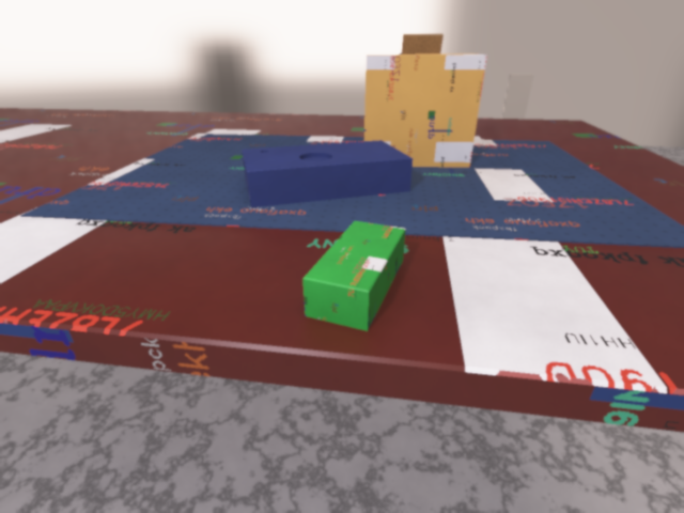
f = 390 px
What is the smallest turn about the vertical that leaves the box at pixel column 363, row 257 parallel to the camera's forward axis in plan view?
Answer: Around 21 degrees
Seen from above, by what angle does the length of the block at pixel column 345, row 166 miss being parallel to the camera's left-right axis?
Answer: Around 16 degrees
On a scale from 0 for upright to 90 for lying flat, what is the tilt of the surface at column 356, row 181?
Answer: Around 0 degrees
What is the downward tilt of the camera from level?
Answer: Around 29 degrees
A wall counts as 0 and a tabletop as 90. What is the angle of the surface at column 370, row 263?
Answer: Around 90 degrees
